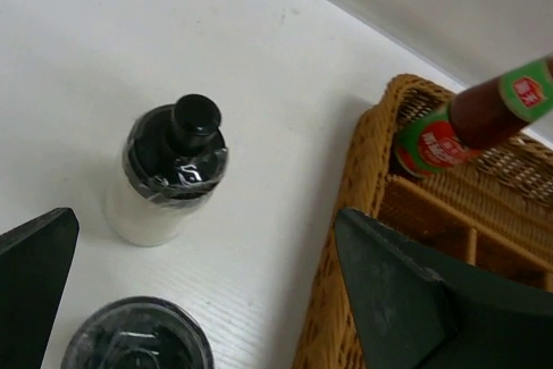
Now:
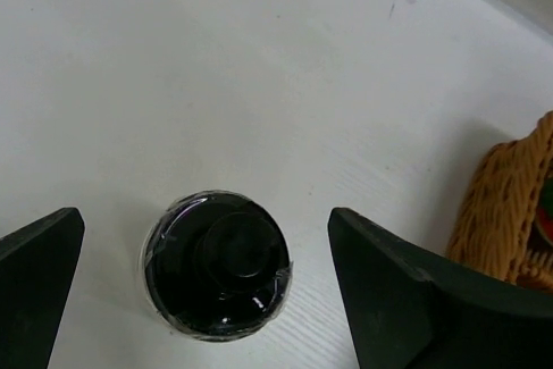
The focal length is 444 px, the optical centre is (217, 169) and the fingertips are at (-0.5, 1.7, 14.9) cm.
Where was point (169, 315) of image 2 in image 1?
[148, 178]
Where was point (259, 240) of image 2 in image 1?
[208, 109]
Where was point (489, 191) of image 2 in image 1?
[364, 137]
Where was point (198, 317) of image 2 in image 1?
[169, 177]
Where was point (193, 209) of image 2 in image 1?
[158, 112]
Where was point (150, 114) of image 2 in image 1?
[102, 92]
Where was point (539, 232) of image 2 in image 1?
[399, 162]
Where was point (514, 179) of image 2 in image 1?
[376, 123]
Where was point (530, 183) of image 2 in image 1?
[386, 122]
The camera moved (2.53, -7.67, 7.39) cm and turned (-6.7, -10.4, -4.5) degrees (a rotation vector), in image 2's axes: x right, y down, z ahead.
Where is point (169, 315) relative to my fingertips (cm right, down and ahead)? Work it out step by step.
Match in image 1: (148, 178)
Lens distortion: small
Without the rotation = (148, 178) rotated by (6.7, 10.4, 4.5) degrees = (231, 124)
Disparity in y = 124 - 315 = -191 px
Pixels from centre = 124 - 169 = -45 px
Depth = (focal length * move down - pixels from centre * move ahead) / disparity = (444 * (-7.67) - (-45) * 7.39) / (-191) = (-3405.48 - (-332.55)) / (-191) = -3072.93 / (-191) = 16.1 cm
Right of the camera = (x - centre x) * depth / focal length = (169 - 217) * 16.1 / 444 = -1.7 cm
Down from the camera = (y - centre y) * depth / focal length = (315 - 169) * 16.1 / 444 = 5.3 cm
Offset = (right, down, depth) - fingertips = (-1.7, 5.3, 16.1) - (-0.5, 1.7, 14.9) = (-1.2, 3.6, 1.2) cm
Would the fingertips close on that exact spot? no
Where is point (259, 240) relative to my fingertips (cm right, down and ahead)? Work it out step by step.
Match in image 1: (208, 109)
Lens distortion: small
Without the rotation = (208, 109) rotated by (6.7, 10.4, 4.5) degrees = (297, 56)
Disparity in y = 56 - 240 = -184 px
Pixels from centre = 56 - 169 = -113 px
Depth = (focal length * move down - pixels from centre * move ahead) / disparity = (444 * (-7.67) - (-113) * 7.39) / (-184) = (-3405.48 - (-835.07)) / (-184) = -2570.41 / (-184) = 14.0 cm
Right of the camera = (x - centre x) * depth / focal length = (259 - 217) * 14.0 / 444 = 1.3 cm
Down from the camera = (y - centre y) * depth / focal length = (240 - 169) * 14.0 / 444 = 2.2 cm
Offset = (right, down, depth) - fingertips = (1.3, 2.2, 14.0) - (-0.5, 1.7, 14.9) = (1.8, 0.5, -0.9) cm
Would the fingertips close on that exact spot? yes
